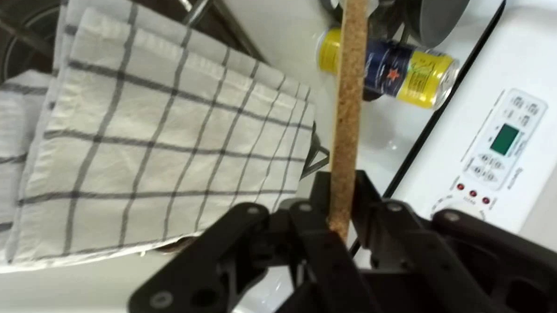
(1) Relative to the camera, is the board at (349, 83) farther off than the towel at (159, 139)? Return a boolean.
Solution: False
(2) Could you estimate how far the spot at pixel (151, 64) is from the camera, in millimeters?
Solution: Looks like 193 millimeters.
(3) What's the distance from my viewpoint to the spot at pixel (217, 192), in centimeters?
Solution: It's roughly 29.8 centimeters from the lens.
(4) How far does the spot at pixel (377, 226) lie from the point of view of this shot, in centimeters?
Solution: That's 12.1 centimeters.
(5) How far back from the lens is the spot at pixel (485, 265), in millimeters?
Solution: Depth: 108 millimeters.
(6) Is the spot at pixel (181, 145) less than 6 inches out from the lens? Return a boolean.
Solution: False
